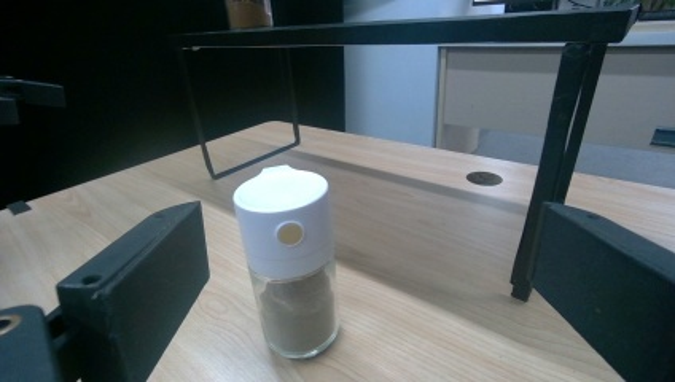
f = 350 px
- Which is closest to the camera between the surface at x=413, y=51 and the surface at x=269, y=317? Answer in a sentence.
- Between the surface at x=413, y=51 and the surface at x=269, y=317, the one closer to the camera is the surface at x=269, y=317.
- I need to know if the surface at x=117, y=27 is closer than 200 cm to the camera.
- yes
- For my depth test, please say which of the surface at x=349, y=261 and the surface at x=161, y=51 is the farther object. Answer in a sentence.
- Between the surface at x=161, y=51 and the surface at x=349, y=261, the one that lies farther from the camera is the surface at x=161, y=51.
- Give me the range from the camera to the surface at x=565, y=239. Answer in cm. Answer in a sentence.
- The camera sees the surface at x=565, y=239 at a depth of 8.0 cm.
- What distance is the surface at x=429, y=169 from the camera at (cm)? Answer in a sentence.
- The surface at x=429, y=169 has a depth from the camera of 69.1 cm.
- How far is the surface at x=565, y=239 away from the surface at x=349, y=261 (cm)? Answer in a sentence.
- The straight-line distance between the surface at x=565, y=239 and the surface at x=349, y=261 is 36.7 cm.
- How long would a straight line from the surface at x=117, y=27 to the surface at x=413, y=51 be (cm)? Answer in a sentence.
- The Euclidean distance from the surface at x=117, y=27 to the surface at x=413, y=51 measures 136.0 cm.
